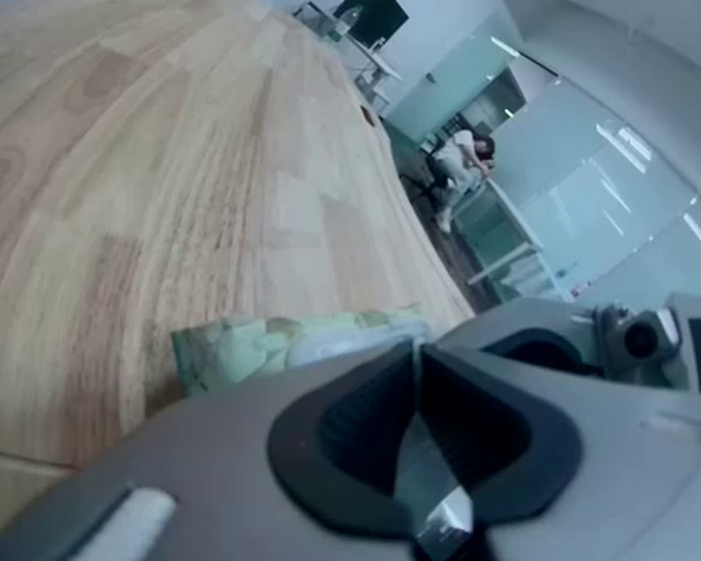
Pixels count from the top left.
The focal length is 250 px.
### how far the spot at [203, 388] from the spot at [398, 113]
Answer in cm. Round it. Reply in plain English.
About 418 cm, straight-line.

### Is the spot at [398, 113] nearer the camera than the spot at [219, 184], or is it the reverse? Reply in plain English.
Should be the spot at [219, 184].

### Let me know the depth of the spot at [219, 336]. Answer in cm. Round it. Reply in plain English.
Approximately 11 cm.

